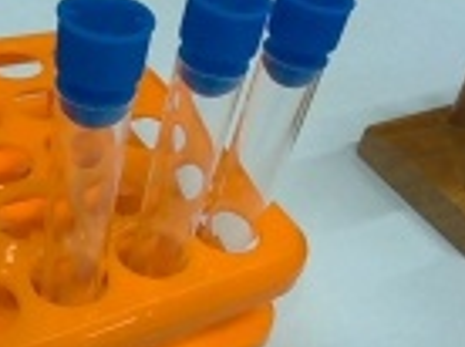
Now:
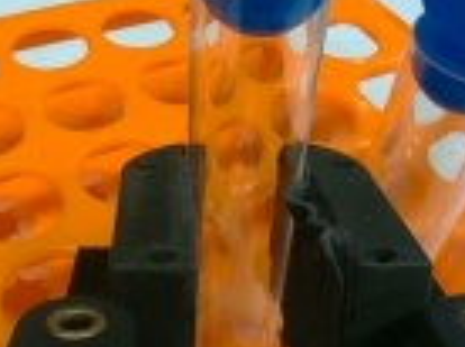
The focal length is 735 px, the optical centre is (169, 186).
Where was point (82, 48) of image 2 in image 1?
out of view
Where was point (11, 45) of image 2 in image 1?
out of view
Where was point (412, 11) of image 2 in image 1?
hidden
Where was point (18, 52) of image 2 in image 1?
out of view
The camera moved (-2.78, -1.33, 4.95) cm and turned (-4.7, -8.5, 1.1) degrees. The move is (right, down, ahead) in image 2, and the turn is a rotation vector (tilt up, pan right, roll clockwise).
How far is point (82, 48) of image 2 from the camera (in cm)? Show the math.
In image 1: out of view, so can't triangulate
Estimated depth: about 18.3 cm
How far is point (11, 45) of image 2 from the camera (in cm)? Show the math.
In image 1: out of view, so can't triangulate
Estimated depth: about 17.4 cm
